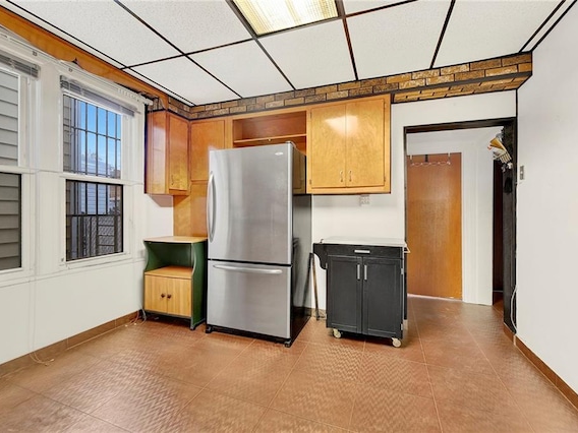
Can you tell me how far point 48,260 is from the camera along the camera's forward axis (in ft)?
7.50

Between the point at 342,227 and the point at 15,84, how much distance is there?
322 cm

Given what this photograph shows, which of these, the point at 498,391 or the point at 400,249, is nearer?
the point at 498,391

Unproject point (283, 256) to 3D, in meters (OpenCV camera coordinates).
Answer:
(-0.06, 0.39, 2.70)

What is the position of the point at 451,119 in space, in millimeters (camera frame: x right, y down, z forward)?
(1634, -982, 2952)

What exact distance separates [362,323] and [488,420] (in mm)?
1117

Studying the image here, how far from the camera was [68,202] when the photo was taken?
252cm

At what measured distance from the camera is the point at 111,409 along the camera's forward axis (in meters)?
1.72

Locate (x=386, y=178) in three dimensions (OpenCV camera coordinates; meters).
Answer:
(0.95, -0.38, 2.85)

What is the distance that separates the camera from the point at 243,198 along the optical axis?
281 cm

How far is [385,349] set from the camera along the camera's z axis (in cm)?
263

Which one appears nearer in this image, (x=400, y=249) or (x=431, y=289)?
(x=400, y=249)

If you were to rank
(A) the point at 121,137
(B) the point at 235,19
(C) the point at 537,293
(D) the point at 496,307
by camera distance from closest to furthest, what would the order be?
(B) the point at 235,19, (C) the point at 537,293, (A) the point at 121,137, (D) the point at 496,307

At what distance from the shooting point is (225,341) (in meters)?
2.76

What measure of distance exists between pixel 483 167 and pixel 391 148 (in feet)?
6.20

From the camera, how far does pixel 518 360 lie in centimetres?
245

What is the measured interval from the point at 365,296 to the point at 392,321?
0.31 meters

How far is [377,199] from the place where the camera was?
3192mm

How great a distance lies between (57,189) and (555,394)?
4.07 meters

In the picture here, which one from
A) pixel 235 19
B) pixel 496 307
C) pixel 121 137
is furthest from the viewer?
pixel 496 307

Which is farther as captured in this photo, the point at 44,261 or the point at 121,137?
the point at 121,137

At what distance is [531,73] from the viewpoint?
248cm

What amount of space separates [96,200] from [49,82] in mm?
1092
